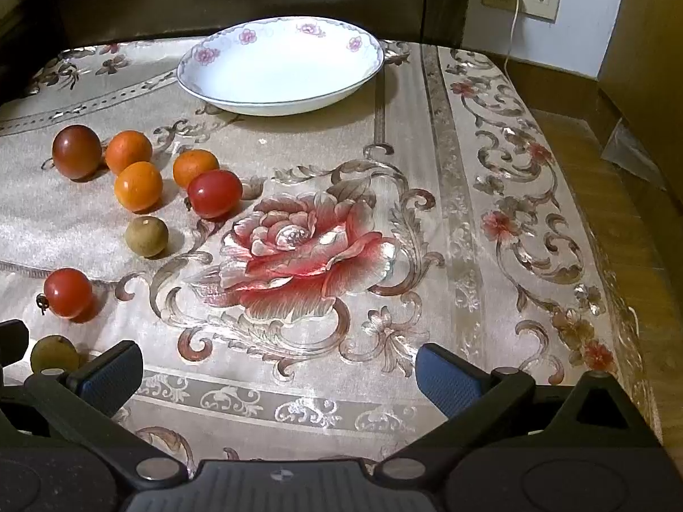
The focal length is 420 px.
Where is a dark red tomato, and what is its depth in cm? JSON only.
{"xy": [214, 191], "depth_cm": 24.6}
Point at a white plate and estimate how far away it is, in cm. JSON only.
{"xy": [273, 66], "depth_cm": 37.2}
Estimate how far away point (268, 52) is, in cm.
38.5
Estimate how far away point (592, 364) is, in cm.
16.7
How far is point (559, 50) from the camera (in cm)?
68.0
